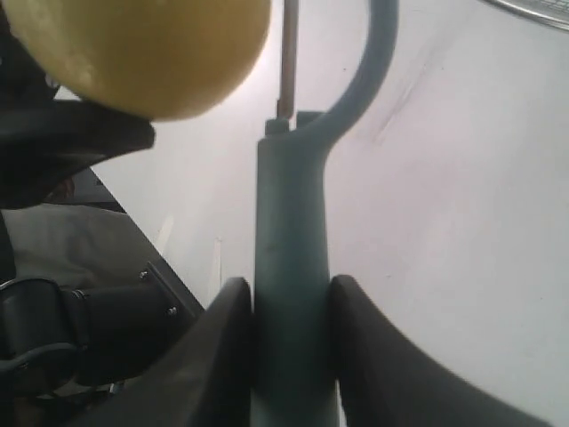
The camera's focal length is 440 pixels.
Q1. Would the point at (424, 221) be more than 13 centimeters from the camera in this shot? True or false?
A1. true

Q2. Would the peeler located at (292, 258) be more than 4 centimeters from the camera in this shot? True or false?
A2. true

Q3. Would the point at (527, 108) be more than 50 centimeters from the camera in this shot? True or false?
A3. false

